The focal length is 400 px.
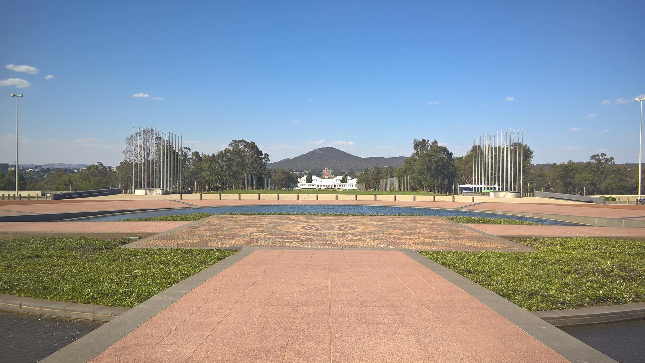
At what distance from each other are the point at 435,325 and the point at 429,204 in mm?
24448

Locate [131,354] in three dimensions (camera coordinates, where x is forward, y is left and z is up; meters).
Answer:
(3.88, 1.87, -1.70)

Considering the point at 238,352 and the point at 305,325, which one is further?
the point at 305,325

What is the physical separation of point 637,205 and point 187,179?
68020 millimetres

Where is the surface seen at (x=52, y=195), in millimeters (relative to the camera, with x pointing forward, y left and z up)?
(29812, 20315, -1048)

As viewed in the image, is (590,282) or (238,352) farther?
(590,282)

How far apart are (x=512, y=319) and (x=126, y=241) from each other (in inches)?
397

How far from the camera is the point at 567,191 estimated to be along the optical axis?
244 ft

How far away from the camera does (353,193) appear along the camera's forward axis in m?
49.2

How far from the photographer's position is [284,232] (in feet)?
42.7

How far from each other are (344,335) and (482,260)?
540 centimetres

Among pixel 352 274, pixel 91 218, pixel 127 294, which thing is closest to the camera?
pixel 127 294

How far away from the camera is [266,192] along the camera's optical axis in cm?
4978

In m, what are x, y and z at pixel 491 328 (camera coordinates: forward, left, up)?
(4.65, -1.98, -1.72)

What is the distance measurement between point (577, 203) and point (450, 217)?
1971cm

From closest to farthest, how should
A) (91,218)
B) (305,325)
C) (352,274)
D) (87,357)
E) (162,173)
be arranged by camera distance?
(87,357) < (305,325) < (352,274) < (91,218) < (162,173)

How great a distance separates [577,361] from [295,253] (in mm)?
6405

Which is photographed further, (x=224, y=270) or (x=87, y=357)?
(x=224, y=270)

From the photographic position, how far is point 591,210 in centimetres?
2292

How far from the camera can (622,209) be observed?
80.4ft

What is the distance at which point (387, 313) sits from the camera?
513 cm

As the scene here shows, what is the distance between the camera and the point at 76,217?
17.9 m

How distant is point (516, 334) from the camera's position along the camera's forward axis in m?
4.48
